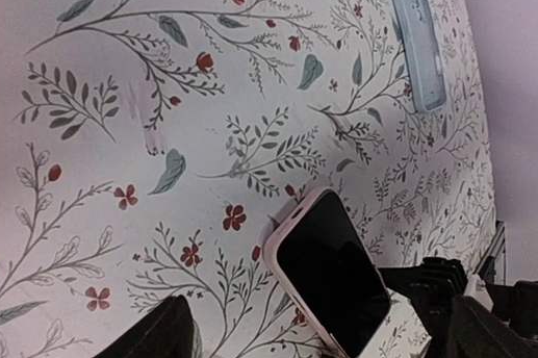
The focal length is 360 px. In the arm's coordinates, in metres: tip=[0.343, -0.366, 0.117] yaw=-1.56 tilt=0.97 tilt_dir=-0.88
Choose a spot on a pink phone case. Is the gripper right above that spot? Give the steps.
Pink phone case: pixel (274, 241)
Spot straight below the gripper: (159, 252)
Error right in the image ≈ 0.070 m
Error up in the image ≈ 0.000 m
Image right, in the arm's axes = (cos(yaw), sin(yaw)) = (cos(-1.56), sin(-1.56)) = (0.011, -1.000)
Image up, in the arm's axes = (-sin(yaw), cos(yaw)) = (1.000, 0.011)
Move = error right · image right + error up · image up = 0.070 · (0.011, -1.000) + 0.000 · (1.000, 0.011) = (0.001, -0.070) m
New position = tip + move = (0.343, -0.366) + (0.001, -0.070) = (0.344, -0.436) m
Length of the move = √(0.001² + (-0.070)²) = 0.070 m
Lined up (within 0.02 m)? 0.070 ≥ 0.02, so no
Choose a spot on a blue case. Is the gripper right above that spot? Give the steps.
Blue case: pixel (410, 0)
Spot straight below the gripper: (159, 252)
Error right in the image ≈ 0.262 m
Error up in the image ≈ 0.235 m
Image right, in the arm's axes = (cos(yaw), sin(yaw)) = (cos(-1.56), sin(-1.56)) = (0.011, -1.000)
Image up, in the arm's axes = (-sin(yaw), cos(yaw)) = (1.000, 0.011)
Move = error right · image right + error up · image up = 0.262 · (0.011, -1.000) + 0.235 · (1.000, 0.011) = (0.238, -0.259) m
New position = tip + move = (0.343, -0.366) + (0.238, -0.259) = (0.581, -0.625) m
Length of the move = √(0.238² + (-0.259)²) = 0.352 m
Lined up (within 0.02 m)? 0.352 ≥ 0.02, so no
